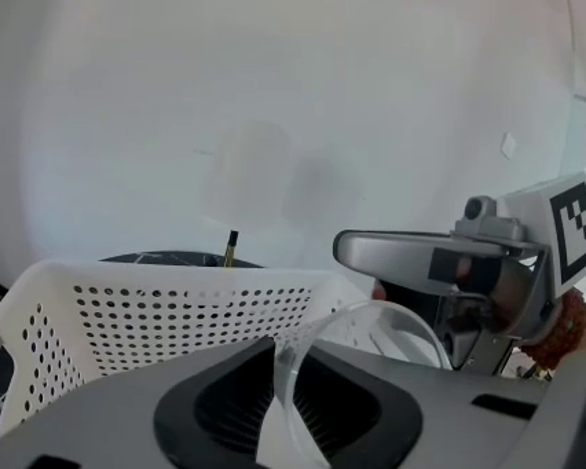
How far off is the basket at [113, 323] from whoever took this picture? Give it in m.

0.163 m.

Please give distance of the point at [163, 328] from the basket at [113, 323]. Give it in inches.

2.1 in.

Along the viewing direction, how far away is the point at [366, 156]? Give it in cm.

55.6 cm.

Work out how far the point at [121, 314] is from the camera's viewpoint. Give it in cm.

16.4 cm.

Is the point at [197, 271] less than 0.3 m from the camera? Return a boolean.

True

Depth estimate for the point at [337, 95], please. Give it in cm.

48.2 cm.

